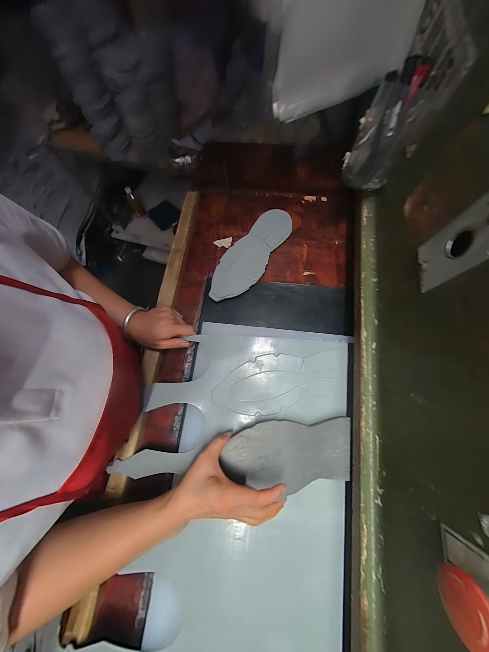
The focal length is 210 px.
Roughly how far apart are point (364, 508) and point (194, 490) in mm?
221

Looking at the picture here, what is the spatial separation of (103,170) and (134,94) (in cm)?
64.4

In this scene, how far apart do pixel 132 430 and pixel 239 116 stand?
1.18 metres

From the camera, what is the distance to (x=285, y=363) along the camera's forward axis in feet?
1.25

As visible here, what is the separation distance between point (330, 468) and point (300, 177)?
0.67 m

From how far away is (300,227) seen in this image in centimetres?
50.5

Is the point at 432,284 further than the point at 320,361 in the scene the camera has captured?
No

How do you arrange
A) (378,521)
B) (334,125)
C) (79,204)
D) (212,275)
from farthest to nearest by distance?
(79,204) → (334,125) → (212,275) → (378,521)

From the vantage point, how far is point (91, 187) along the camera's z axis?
1.18 m

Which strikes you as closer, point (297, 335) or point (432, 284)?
point (432, 284)

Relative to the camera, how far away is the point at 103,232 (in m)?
1.31

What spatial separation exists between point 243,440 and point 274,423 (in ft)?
0.18

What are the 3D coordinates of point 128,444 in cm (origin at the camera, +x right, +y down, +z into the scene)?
(-20.2, 20.7, 36.2)

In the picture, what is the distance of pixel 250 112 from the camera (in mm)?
802

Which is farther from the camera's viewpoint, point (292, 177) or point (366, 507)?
point (292, 177)

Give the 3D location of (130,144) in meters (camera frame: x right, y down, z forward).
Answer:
(-0.403, -0.644, 0.732)

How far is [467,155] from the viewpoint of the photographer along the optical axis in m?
0.21

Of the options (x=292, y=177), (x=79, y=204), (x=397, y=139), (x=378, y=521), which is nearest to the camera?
(x=378, y=521)

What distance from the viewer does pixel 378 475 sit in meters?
0.27

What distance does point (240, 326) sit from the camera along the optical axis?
1.336 feet

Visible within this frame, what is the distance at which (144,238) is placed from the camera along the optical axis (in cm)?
124.1

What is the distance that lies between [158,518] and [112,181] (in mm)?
1492

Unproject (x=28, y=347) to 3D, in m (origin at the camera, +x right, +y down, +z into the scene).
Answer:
(-0.195, 0.019, 0.187)
